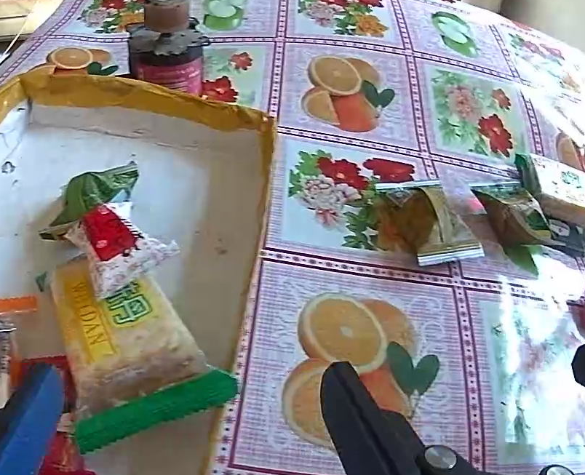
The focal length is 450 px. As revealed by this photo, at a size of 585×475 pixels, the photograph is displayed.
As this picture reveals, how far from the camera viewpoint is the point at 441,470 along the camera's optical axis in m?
0.07

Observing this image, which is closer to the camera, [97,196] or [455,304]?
[97,196]

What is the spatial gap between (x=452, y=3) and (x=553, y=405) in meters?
0.46

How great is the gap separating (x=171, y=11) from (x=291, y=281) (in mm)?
193

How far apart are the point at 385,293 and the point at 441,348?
0.143ft

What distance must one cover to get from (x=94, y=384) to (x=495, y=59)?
0.46 meters

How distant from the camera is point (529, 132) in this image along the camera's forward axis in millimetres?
369

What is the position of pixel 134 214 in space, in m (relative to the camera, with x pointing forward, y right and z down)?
(0.248, -0.091, -0.014)

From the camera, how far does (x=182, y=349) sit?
157 millimetres

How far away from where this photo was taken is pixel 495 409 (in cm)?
20.6

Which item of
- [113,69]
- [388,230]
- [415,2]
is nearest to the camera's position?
[388,230]

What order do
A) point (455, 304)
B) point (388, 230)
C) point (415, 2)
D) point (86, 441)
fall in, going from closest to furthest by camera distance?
point (86, 441) < point (455, 304) < point (388, 230) < point (415, 2)

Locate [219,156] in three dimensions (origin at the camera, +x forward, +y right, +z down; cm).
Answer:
(28.8, -4.7, -5.3)

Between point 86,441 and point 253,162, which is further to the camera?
point 253,162

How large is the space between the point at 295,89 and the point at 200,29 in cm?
12.9

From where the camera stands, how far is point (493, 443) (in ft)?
0.64

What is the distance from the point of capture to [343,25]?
0.41 meters

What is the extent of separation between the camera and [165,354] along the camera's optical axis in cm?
15.4

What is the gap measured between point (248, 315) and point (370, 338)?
64 mm

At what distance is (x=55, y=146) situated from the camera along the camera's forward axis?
0.884 ft

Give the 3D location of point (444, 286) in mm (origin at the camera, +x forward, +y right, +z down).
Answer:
(254, 90, 27)

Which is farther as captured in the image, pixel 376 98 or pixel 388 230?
pixel 376 98

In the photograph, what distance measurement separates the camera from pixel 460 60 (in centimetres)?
40.0
